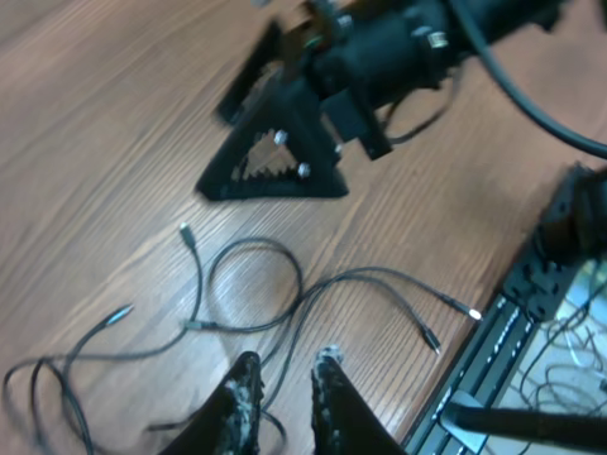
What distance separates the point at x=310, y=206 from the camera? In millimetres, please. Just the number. 536
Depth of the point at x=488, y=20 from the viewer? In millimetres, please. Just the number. 195
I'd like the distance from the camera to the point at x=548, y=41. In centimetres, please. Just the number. 71
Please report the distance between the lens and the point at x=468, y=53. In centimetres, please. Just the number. 21
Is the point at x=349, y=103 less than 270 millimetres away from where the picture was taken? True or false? true
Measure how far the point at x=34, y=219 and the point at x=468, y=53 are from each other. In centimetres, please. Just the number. 50
